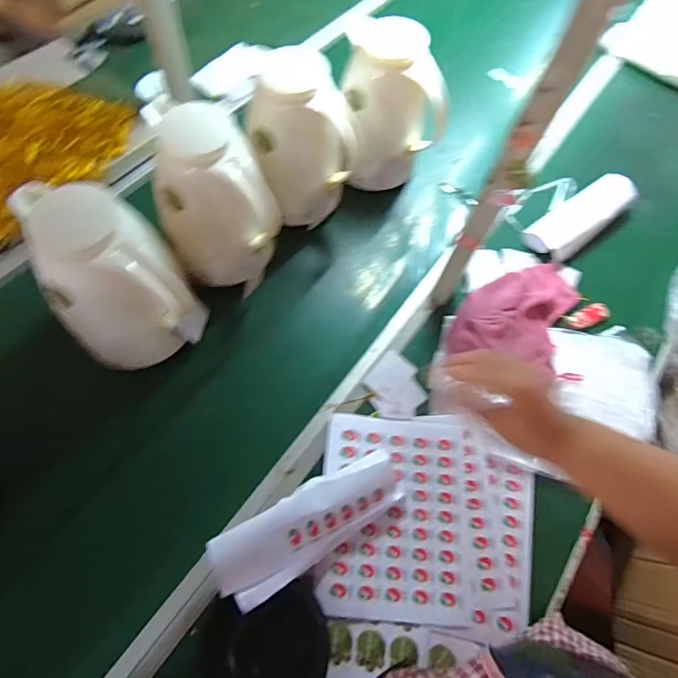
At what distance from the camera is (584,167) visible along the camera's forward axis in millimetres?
914

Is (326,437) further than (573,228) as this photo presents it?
No

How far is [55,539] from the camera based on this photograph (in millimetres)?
587

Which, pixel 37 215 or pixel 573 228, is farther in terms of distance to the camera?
pixel 573 228

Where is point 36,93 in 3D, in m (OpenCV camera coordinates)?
(-0.530, -0.432, 0.778)

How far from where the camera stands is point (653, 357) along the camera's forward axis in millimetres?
731

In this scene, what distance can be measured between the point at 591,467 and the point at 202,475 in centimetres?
48.4

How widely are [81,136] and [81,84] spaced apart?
147 mm

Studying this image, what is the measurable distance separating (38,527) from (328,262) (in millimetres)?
528

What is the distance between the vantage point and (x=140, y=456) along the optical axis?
641 millimetres

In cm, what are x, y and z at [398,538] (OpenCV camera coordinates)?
(7.4, 24.5, 61.1)

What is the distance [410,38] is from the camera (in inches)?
24.77

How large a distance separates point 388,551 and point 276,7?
1.242 meters

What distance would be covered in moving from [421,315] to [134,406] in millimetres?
433

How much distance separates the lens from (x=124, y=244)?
495 millimetres

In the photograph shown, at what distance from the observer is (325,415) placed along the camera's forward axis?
657mm

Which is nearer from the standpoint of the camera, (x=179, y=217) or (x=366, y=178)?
(x=179, y=217)

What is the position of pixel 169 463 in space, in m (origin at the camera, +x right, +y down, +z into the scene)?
(-0.229, 0.164, 0.652)

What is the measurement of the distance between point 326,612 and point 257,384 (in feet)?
1.005

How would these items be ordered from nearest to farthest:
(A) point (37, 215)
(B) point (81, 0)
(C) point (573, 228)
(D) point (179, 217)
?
(A) point (37, 215) < (D) point (179, 217) < (C) point (573, 228) < (B) point (81, 0)

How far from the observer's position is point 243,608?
0.536 metres

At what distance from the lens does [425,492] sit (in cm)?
63.1

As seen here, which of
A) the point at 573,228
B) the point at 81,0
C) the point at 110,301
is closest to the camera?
the point at 110,301
